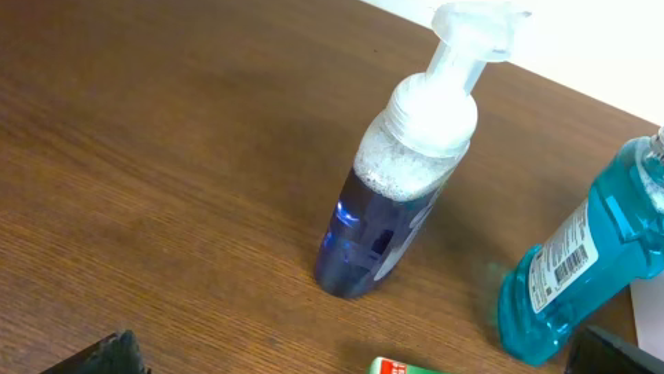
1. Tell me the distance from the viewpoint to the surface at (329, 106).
0.403 metres.
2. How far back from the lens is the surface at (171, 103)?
0.354 metres.
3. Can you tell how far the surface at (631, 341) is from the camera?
0.294 metres.
